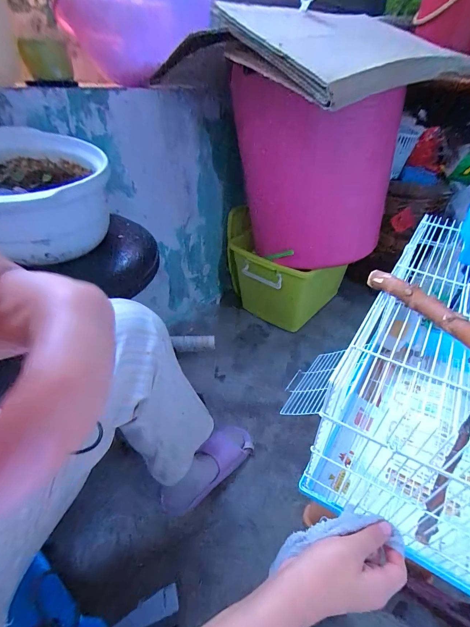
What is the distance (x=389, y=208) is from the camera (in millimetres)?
1035

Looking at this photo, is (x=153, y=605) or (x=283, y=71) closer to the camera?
(x=153, y=605)

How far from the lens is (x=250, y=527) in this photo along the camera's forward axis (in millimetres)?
597

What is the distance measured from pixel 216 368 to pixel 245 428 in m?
0.263

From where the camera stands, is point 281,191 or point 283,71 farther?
point 281,191

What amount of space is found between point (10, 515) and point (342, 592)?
1.195 ft

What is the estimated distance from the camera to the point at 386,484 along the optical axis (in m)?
0.379

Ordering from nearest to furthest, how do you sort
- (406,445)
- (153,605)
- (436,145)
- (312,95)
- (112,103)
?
(153,605) → (406,445) → (312,95) → (112,103) → (436,145)

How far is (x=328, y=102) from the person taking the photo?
0.495 m

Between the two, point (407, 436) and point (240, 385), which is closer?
point (407, 436)

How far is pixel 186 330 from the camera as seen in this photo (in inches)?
45.40

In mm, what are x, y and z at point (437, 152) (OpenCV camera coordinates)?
(661, -501, 946)

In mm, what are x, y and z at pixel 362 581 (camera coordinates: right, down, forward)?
(116, 247, 211)

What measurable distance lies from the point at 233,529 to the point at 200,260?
84.6 cm

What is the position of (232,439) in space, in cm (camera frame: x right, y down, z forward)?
(-0.5, 35.4, 73.9)

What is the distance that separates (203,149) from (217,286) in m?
0.455

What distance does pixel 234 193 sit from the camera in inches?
39.18

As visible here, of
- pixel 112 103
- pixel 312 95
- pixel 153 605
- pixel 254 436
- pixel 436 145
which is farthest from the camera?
pixel 436 145

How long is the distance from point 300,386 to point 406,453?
0.745 ft

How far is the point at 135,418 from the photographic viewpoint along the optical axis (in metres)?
0.482

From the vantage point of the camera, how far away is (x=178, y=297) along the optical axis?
44.79 inches

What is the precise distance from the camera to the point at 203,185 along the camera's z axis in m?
0.994

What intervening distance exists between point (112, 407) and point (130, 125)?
759 mm
